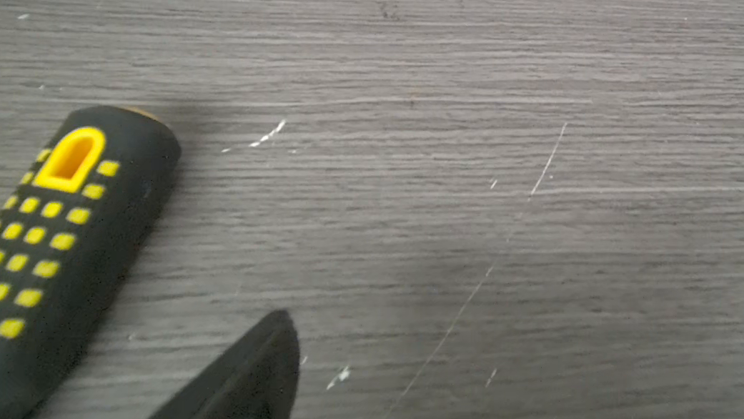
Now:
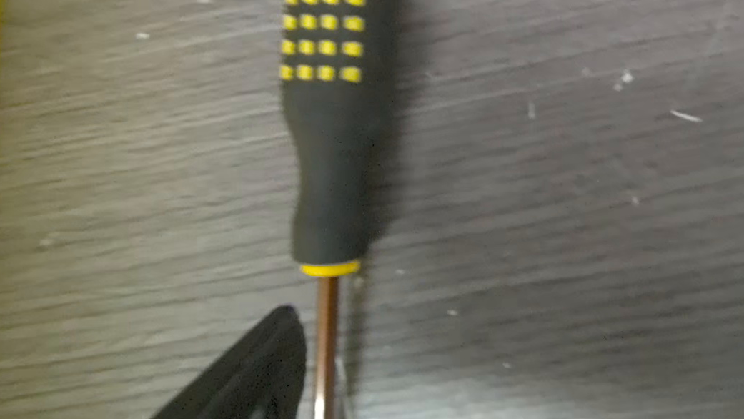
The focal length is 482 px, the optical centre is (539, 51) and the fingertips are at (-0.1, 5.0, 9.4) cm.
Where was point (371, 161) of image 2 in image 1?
out of view
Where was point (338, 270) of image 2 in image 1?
out of view
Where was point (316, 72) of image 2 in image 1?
out of view
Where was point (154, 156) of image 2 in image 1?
out of view
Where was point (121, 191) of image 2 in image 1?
out of view
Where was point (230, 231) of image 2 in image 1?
out of view
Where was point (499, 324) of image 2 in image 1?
out of view
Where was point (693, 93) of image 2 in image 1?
[406, 404]
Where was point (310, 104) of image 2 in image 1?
out of view
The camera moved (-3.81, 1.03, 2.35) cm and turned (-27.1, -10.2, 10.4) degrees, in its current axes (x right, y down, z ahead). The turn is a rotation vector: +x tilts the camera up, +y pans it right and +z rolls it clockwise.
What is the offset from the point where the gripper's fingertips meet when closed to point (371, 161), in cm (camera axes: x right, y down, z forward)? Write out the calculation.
Same point in image 1: out of view, so can't triangulate
Estimated depth ≈ 12.9 cm
Right of the camera = (x − centre x) × depth / focal length = (371 − 539) × 12.9 / 482 = -4.5 cm
Down from the camera = (y − centre y) × depth / focal length = (161 − 51) × 12.9 / 482 = 2.9 cm
Offset = (right, down, depth) − fingertips = (-4.5, 2.9, 12.9) − (-0.1, 5.0, 9.4) = (-4.4, -2.1, 3.5) cm
Between the fingers? no
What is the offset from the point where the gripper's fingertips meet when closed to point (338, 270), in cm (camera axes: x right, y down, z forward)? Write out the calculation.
Same point in image 1: out of view, so can't triangulate
Estimated depth ≈ 11.4 cm
Right of the camera ≈ -4.7 cm
Down from the camera ≈ 4.9 cm
Offset = (right, down, depth) − fingertips = (-4.7, 4.9, 11.4) − (-0.1, 5.0, 9.4) = (-4.6, -0.1, 2.0) cm
Between the fingers? no
